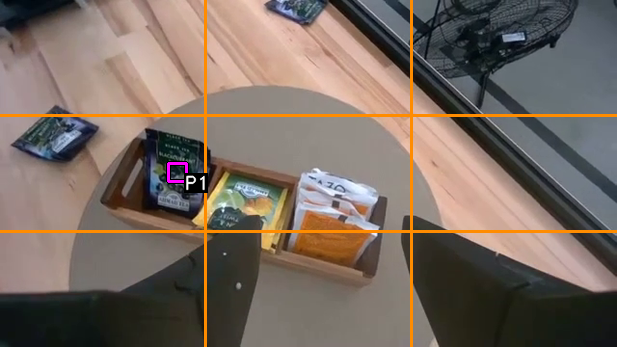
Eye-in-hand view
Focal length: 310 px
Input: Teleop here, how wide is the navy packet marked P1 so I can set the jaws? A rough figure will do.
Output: ~63mm.
